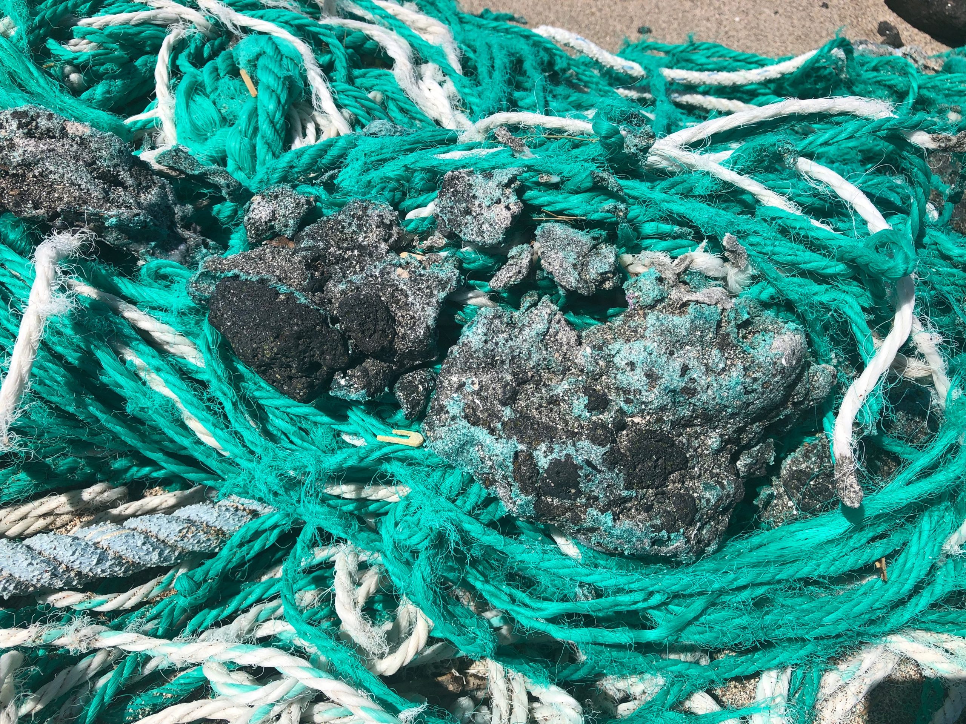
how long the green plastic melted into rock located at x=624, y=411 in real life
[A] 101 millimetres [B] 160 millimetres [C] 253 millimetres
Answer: [B]
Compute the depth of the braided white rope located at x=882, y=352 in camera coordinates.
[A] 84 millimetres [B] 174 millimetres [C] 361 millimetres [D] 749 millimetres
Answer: [C]
